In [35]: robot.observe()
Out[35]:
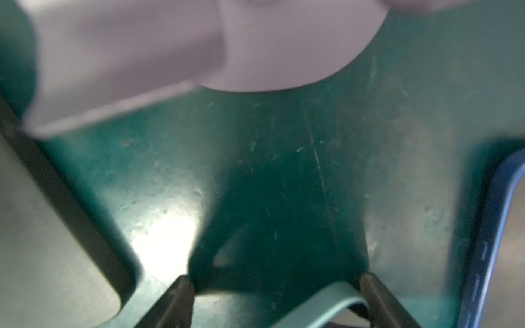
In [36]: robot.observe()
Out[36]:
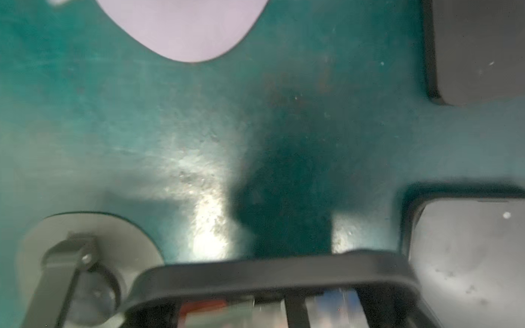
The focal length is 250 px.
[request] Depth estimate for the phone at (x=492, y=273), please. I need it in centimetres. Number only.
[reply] 12.7
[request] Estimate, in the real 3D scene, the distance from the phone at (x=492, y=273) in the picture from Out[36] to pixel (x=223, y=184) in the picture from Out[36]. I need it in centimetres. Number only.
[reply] 14.4
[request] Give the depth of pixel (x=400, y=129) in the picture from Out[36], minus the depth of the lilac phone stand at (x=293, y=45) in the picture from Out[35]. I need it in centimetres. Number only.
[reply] 4.2
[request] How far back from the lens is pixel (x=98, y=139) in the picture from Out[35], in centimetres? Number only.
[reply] 8.8
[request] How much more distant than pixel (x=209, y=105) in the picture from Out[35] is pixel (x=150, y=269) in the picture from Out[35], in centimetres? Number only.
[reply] 2.0
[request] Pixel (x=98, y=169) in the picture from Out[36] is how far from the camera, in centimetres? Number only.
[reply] 13.1
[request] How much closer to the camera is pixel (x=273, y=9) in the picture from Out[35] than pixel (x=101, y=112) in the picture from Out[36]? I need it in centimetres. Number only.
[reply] 5.4
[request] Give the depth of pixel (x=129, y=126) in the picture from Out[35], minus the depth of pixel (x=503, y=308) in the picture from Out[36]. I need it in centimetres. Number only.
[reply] -4.6
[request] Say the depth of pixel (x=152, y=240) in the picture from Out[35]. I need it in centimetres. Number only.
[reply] 9.8
